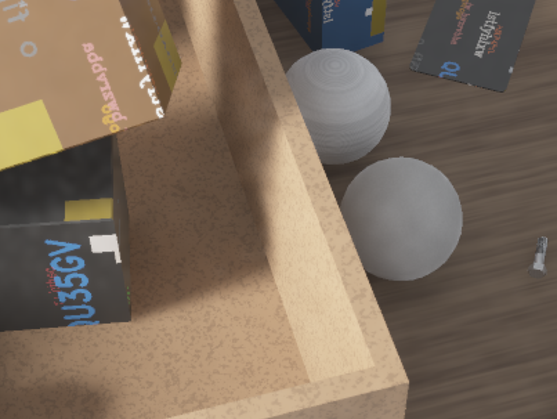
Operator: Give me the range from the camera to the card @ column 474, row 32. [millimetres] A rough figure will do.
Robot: Somewhere near 696 millimetres.
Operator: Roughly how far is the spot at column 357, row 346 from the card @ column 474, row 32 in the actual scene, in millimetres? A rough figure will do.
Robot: It's about 310 millimetres.
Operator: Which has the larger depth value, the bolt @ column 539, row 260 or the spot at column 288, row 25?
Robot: The spot at column 288, row 25 is the more distant one.
